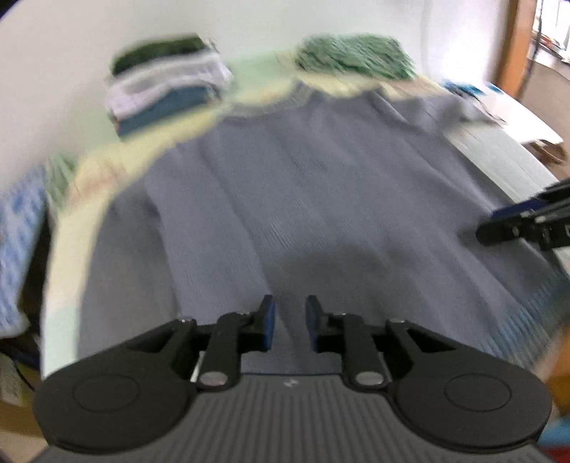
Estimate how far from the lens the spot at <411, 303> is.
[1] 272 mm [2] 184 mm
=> 2
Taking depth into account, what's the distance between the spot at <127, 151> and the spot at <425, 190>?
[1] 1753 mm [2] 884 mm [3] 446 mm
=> 3
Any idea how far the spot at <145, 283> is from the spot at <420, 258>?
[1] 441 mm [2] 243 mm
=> 2
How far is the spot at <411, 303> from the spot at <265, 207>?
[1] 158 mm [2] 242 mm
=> 1
